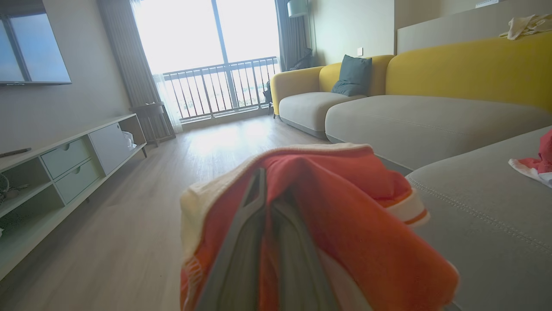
The spot at x=202, y=167 appears at a camera distance of 1.69 m.
The spot at x=96, y=174 is at a depth of 1.28 m.
Of the spot at x=147, y=53 and the spot at x=497, y=294, the lower depth value goes to the spot at x=497, y=294.
The estimated depth of the spot at x=155, y=193 from the camera is 1.38 m.
Measured from the camera, the spot at x=282, y=76 sits behind the spot at x=167, y=244 by 1.63 m.
Measured in 3D, the distance from the spot at x=202, y=167 to the spot at x=155, y=193 is 0.40 m.
Between the spot at x=282, y=76 and the spot at x=96, y=174, the distance is 2.02 m.
The Euclidean distance from the spot at x=167, y=244 to the spot at x=497, y=294 measures 1.04 m.
